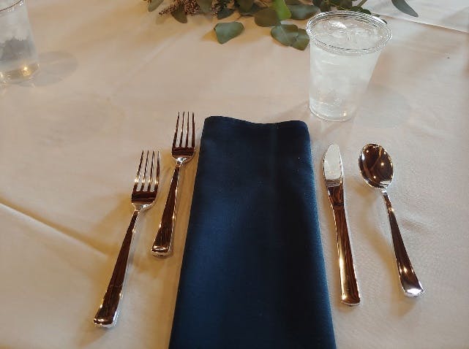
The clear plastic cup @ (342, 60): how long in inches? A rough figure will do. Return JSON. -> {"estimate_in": 5}
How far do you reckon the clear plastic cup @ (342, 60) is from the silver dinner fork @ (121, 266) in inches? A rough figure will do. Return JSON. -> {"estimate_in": 12}
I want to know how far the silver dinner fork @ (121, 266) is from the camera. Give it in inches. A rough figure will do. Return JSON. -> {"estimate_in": 22}
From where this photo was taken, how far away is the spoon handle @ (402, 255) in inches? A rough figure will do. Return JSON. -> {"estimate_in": 22}
